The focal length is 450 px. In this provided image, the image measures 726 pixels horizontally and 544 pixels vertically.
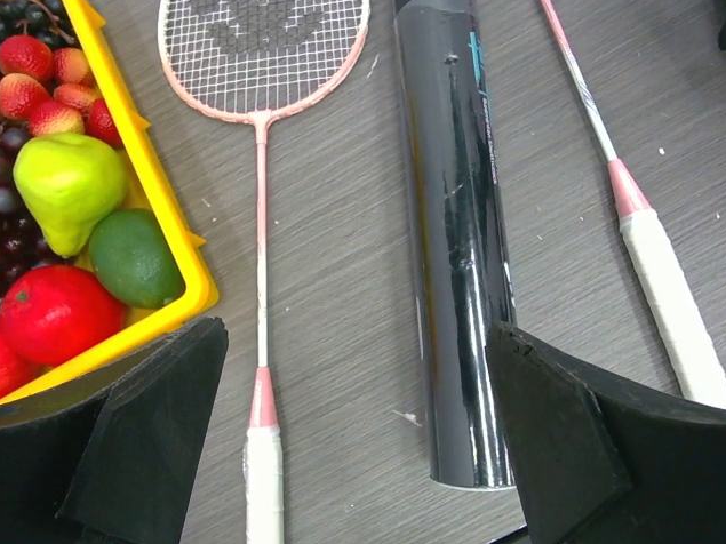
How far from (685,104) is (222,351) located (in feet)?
1.264

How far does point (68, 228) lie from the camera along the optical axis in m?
0.327

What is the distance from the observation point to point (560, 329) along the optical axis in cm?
32.7

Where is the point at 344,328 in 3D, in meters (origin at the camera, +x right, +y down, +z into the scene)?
(-0.014, 0.044, 0.350)

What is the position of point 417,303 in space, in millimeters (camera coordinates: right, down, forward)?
(38, 22, 312)

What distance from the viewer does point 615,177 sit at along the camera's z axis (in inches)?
12.84

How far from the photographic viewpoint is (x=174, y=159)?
398 millimetres

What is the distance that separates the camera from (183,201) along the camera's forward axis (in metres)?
0.389

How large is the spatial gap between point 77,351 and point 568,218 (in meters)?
0.376

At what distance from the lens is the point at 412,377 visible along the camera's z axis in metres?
0.336

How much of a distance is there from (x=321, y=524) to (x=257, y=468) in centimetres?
6.4

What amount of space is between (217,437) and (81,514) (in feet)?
0.973

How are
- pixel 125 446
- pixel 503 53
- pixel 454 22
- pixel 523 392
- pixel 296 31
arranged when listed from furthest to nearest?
pixel 296 31
pixel 503 53
pixel 454 22
pixel 523 392
pixel 125 446

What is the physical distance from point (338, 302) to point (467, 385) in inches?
4.90

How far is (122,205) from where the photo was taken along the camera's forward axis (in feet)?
1.231

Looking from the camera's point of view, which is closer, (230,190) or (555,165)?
(555,165)

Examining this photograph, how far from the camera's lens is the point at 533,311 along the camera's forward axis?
0.332 meters

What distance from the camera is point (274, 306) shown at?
14.21 inches

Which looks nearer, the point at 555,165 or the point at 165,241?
the point at 165,241

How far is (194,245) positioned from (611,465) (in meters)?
0.335

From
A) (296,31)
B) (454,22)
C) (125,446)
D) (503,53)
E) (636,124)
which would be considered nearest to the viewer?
(125,446)

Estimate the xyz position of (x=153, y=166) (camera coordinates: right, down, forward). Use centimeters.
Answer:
(-15.8, -8.0, 33.8)
